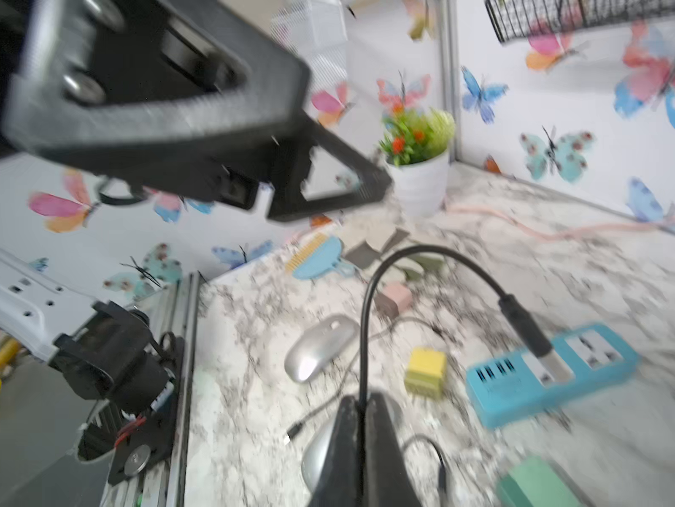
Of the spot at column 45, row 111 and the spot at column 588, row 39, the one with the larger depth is the spot at column 588, row 39.
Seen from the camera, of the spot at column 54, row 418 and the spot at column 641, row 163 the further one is the spot at column 54, row 418.
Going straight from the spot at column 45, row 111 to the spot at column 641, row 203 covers 65.7 centimeters.
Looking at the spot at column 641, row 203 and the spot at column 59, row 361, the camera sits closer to the spot at column 59, row 361.
